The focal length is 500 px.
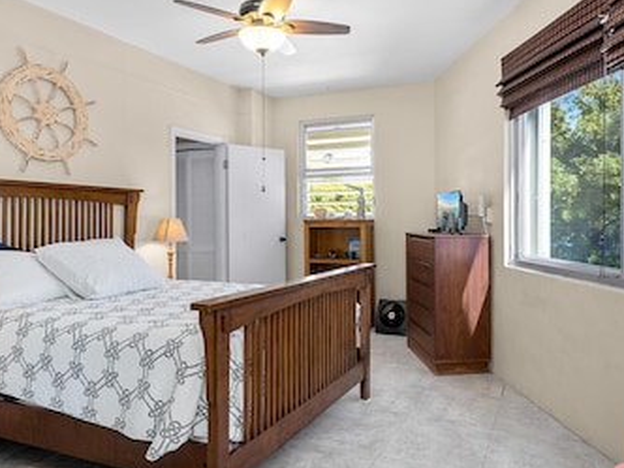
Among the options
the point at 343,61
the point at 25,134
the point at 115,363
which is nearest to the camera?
the point at 115,363

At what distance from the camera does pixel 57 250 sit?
120 inches

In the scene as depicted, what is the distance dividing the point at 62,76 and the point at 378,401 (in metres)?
3.06

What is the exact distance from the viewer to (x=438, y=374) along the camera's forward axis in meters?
3.62

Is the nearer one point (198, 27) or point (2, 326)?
point (2, 326)

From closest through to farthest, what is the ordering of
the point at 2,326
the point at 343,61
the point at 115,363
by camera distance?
the point at 115,363 < the point at 2,326 < the point at 343,61

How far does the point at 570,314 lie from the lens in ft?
8.59

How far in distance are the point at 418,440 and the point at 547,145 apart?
77.9 inches

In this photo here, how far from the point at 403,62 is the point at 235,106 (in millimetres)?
1891

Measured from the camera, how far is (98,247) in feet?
10.7

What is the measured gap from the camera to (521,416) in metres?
2.83

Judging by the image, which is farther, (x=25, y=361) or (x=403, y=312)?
(x=403, y=312)

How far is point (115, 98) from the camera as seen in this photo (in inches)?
156

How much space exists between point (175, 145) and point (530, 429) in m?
3.84

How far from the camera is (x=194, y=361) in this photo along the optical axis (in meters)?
1.89

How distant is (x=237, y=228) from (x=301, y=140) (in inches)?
49.9

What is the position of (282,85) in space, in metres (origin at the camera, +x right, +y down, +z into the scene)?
(-0.28, -1.54, 5.17)

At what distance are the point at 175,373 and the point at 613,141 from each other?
2262 mm

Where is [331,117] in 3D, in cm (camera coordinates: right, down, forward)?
(24, -127, 542)

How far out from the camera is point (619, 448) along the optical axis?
2.22 meters

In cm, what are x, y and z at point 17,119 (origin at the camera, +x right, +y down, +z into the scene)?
(-186, -73, 331)

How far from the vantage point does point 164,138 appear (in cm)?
444

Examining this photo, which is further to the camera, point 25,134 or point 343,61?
point 343,61
